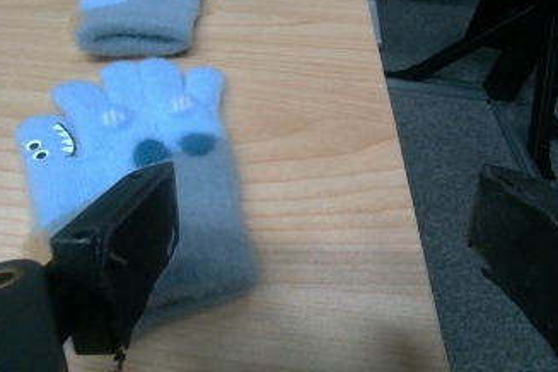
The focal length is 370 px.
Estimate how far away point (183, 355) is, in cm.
10.6
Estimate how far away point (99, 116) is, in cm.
15.4
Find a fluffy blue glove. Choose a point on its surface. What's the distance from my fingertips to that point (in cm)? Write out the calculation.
Where the fingertips would meet: at (315, 188), depth ≈ 11.2 cm
Fluffy blue glove: at (142, 0), depth ≈ 21.3 cm
Forward = object depth - fingertip depth = 21.3 - 11.2 = 10.1 cm
Right of the fingertips ≈ -9.2 cm
Down from the fingertips ≈ -10.2 cm
Distance = √(forward² + right² + down²) = √(10.1² + (-9.2)² + (-10.2)²) = 17.0 cm
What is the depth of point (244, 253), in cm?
11.8
